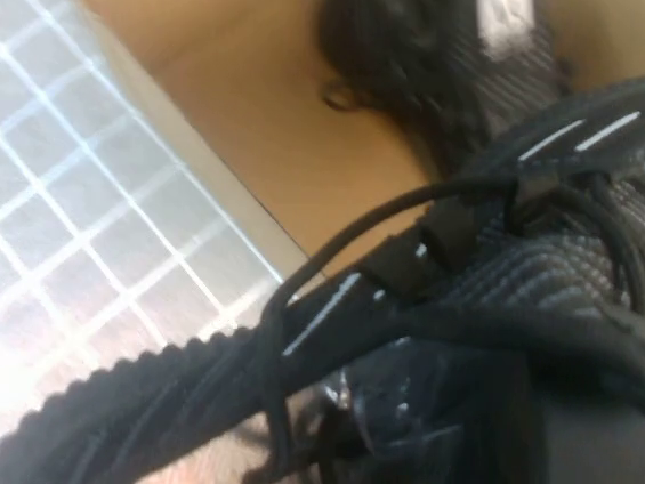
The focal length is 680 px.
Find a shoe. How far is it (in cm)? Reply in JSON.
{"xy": [417, 41], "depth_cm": 38.2}
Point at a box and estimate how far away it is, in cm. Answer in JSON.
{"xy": [203, 21], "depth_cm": 44.7}
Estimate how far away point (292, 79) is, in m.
0.459
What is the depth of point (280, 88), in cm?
45.7
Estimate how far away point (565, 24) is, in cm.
37.9
